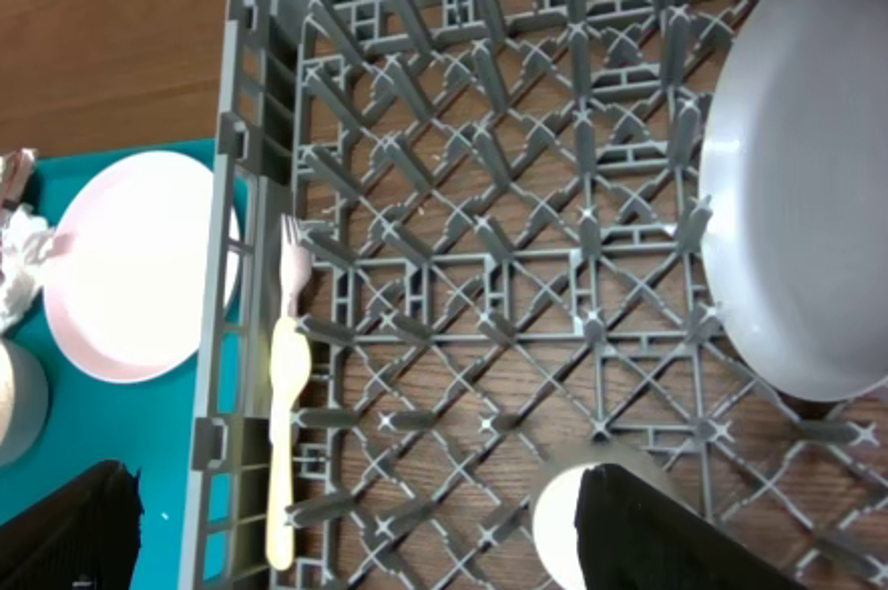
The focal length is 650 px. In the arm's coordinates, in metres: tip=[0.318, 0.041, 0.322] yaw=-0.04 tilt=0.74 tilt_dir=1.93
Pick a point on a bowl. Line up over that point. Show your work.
Bowl: at (850, 151)
Going straight down, the gripper lands at: (537, 439)
Offset right in the image ≈ 0.141 m
Offset up in the image ≈ 0.118 m
Image right, in the arm's axes = (cos(yaw), sin(yaw)) = (cos(-0.04), sin(-0.04)) = (0.999, -0.040)
Image up, in the arm's axes = (-sin(yaw), cos(yaw)) = (0.040, 0.999)
Move = offset right × image right + offset up × image up = 0.141 × (0.999, -0.040) + 0.118 × (0.040, 0.999) = (0.146, 0.112) m
Goal = tip + move = (0.318, 0.041) + (0.146, 0.112) = (0.464, 0.153) m
Distance to move = √(0.146² + 0.112²) = 0.184 m
Lined up before the move (within 0.02 m)? 0.184 ≥ 0.02, so no
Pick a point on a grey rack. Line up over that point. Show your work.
Grey rack: at (475, 57)
Going straight down, the gripper lands at: (537, 439)
Offset right in the image ≈ -0.019 m
Offset up in the image ≈ 0.230 m
Image right, in the arm's axes = (cos(yaw), sin(yaw)) = (cos(-0.04), sin(-0.04)) = (0.999, -0.040)
Image up, in the arm's axes = (-sin(yaw), cos(yaw)) = (0.040, 0.999)
Move = offset right × image right + offset up × image up = -0.019 × (0.999, -0.040) + 0.230 × (0.040, 0.999) = (-0.010, 0.231) m
Goal = tip + move = (0.318, 0.041) + (-0.010, 0.231) = (0.308, 0.272) m
Distance to move = √((-0.010)² + 0.231²) = 0.231 m
Lined up before the move (within 0.02 m)? 0.231 ≥ 0.02, so no
